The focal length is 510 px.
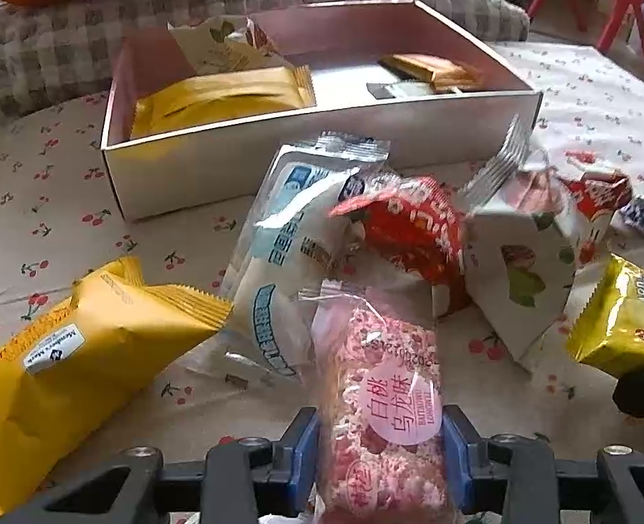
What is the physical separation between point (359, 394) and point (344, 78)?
30.4 centimetres

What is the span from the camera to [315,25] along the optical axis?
40.7 cm

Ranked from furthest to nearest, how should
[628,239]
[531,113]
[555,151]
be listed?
[555,151], [531,113], [628,239]

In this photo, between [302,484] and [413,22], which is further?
[413,22]

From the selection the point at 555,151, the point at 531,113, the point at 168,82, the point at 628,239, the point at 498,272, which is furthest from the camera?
the point at 168,82

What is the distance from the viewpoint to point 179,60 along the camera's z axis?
15.48 inches

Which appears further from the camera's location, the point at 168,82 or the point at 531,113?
the point at 168,82

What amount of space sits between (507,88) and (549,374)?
0.672 feet

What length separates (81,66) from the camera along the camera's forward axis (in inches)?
14.78

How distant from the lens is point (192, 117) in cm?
27.1

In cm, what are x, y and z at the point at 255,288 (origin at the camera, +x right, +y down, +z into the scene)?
(-2.6, 1.0, 19.6)

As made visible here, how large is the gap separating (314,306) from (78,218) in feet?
0.551

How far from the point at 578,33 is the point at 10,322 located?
1855 millimetres

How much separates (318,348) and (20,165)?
0.294 meters

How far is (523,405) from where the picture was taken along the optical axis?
179 millimetres

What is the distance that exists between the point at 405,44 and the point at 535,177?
301 millimetres

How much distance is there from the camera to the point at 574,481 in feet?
0.272

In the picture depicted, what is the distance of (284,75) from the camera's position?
0.304 m

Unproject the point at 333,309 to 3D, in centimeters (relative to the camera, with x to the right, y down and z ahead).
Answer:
(0.4, 1.6, 16.6)

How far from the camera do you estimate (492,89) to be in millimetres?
325

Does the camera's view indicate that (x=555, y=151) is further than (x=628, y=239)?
Yes

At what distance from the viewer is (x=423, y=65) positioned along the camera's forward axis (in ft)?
1.163

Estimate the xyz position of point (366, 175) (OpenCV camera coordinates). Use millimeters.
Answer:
(20, -40, 231)
